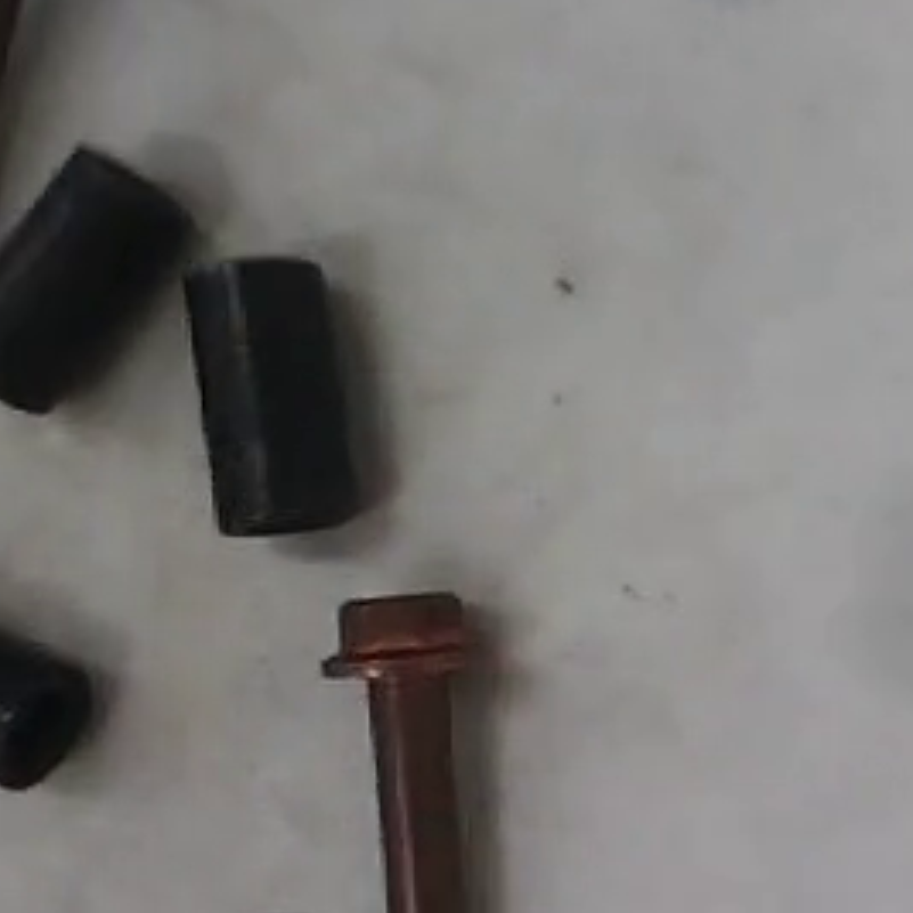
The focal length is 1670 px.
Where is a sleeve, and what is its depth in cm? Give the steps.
Position in the image: (275, 388)
Endpoints: (258, 259), (294, 533)
Apparent span = sqrt((294 - 258)**2 + (533 - 259)**2) = 276 px
Real span ~ 3.6 cm
Distance from the camera = focal length * real span / apparent span = 1670 * 3.6 / 276 = 21.8 cm
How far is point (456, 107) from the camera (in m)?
0.228
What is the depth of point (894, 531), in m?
0.207
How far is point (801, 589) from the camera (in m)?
0.210
